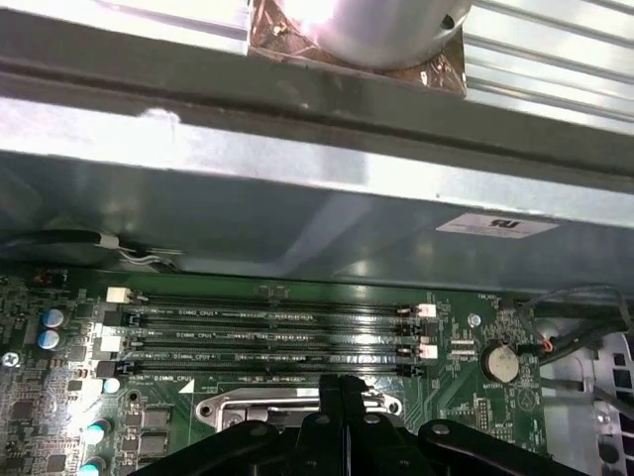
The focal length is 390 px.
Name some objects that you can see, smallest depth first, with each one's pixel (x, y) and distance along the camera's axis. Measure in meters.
- black cable: [43, 237], 0.127 m
- green motherboard: [115, 373], 0.159 m
- blue capacitor: [94, 433], 0.161 m
- blue capacitor: [50, 339], 0.164 m
- blue capacitor: [52, 317], 0.166 m
- blue capacitor: [111, 385], 0.167 m
- black memory slot: [147, 367], 0.177 m
- black memory slot: [233, 345], 0.190 m
- black memory slot: [358, 356], 0.203 m
- silver metal cylinder: [369, 34], 0.241 m
- black cable: [563, 347], 0.247 m
- black cable: [557, 384], 0.250 m

